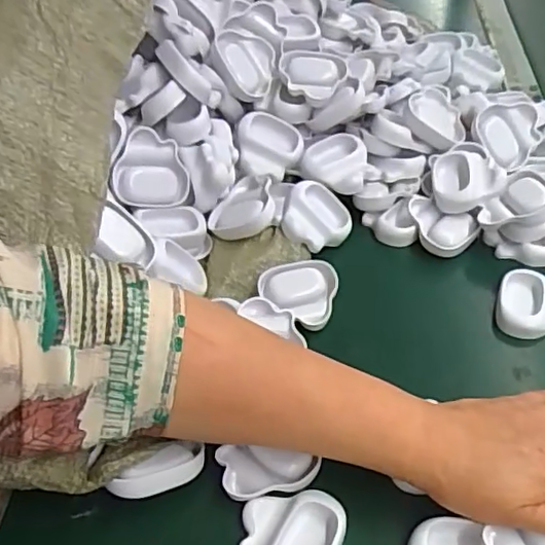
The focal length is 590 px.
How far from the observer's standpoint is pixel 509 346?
1.459 feet

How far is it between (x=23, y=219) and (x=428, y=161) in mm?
347

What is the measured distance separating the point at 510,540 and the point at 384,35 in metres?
0.567

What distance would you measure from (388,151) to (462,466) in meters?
0.326

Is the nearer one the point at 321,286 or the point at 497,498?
the point at 497,498

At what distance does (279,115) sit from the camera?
0.559 m

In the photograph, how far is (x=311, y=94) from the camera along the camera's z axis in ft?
1.801

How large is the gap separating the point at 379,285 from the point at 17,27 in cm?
32.0

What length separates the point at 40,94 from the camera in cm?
41.4

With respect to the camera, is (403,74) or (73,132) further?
(403,74)

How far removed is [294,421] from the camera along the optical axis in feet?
1.084

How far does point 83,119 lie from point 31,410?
21.3cm

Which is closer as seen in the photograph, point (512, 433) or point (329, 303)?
point (512, 433)

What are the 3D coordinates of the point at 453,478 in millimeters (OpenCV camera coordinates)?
(102, 116, 315)

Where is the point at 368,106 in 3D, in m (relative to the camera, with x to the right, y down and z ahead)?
(0.090, -0.150, 0.555)

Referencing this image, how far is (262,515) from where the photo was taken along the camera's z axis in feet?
1.158

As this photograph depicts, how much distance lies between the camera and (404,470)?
1.065ft

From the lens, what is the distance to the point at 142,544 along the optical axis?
14.06 inches

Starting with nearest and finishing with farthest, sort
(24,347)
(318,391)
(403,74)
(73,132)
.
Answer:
(24,347) < (318,391) < (73,132) < (403,74)

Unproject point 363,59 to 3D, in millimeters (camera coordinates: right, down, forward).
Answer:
(93, -209, 603)

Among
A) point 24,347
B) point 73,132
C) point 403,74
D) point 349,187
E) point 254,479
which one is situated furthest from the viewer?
point 403,74

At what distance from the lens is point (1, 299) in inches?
11.67

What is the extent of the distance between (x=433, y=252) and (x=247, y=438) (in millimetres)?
255
